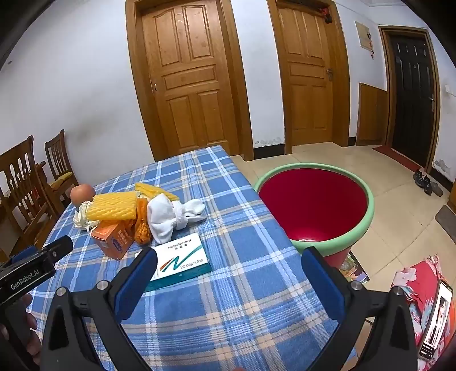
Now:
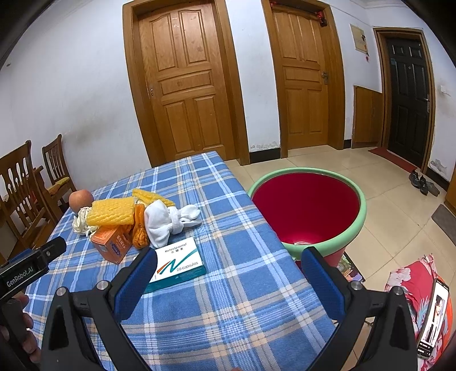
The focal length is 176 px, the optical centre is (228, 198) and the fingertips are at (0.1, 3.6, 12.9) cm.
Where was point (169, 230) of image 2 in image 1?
[173, 225]
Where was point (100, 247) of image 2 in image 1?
[100, 243]
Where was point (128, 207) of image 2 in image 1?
[130, 201]
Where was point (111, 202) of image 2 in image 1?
[113, 196]
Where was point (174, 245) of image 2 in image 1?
[178, 241]
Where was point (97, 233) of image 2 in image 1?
[98, 228]
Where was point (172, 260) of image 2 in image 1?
[176, 257]
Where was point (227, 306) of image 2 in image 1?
[233, 306]
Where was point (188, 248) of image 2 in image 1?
[192, 245]
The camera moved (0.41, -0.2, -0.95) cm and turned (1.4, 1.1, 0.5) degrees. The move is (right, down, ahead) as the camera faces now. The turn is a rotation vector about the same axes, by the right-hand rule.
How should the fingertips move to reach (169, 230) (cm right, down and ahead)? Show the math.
Match in image 1: (173, 225)
Lens distortion: small
Without the rotation = (173, 225) rotated by (-1.4, -1.1, -0.5) degrees = (169, 230)
Shift in x = 169 − 169 = 0 px, too small to triangulate
Depth ≈ 22.9 cm
Right of the camera ≈ -8.1 cm
Down from the camera ≈ 4.3 cm
Offset = (right, down, depth) − fingertips = (-8.1, 4.3, 22.9) − (0.1, 3.6, 12.9) = (-8.2, 0.7, 10.0) cm
If I closed now, would that point be between the fingertips? no
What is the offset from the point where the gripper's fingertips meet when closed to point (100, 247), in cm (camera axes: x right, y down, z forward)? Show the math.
Match in image 1: (100, 243)
Lens distortion: too large to triangulate
Depth ≈ 19.7 cm
Right of the camera ≈ -18.6 cm
Down from the camera ≈ 7.2 cm
Offset = (right, down, depth) − fingertips = (-18.6, 7.2, 19.7) − (0.1, 3.6, 12.9) = (-18.7, 3.6, 6.8) cm
If I closed now, would that point be between the fingertips? no
